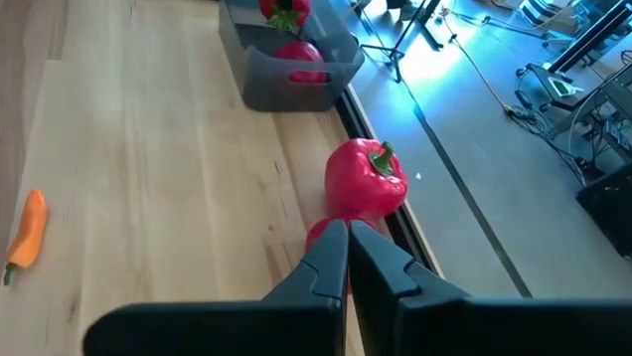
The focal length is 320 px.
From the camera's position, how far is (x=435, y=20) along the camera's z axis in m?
3.23

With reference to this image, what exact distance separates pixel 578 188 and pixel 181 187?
283.9 cm

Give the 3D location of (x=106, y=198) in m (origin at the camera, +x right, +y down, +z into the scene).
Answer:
(-0.173, 0.017, 0.268)

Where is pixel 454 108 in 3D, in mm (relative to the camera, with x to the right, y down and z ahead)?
(1023, -509, 2346)

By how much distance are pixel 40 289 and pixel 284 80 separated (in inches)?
10.76

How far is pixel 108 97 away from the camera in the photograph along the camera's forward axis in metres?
0.33

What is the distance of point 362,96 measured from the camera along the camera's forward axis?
201.4 cm

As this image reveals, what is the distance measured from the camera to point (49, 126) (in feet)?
0.94

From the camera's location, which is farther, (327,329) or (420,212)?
(420,212)

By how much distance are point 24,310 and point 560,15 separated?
18.160 feet

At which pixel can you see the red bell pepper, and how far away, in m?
(365, 180), 0.280 m

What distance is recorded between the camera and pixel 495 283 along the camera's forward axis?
1491mm

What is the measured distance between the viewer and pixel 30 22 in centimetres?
34.9

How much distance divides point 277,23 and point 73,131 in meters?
0.26

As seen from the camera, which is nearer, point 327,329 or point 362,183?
point 327,329

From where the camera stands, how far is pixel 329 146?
395 mm

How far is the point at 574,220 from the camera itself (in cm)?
202.7

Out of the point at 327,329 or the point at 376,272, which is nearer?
the point at 327,329

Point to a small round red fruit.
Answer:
[318,236]
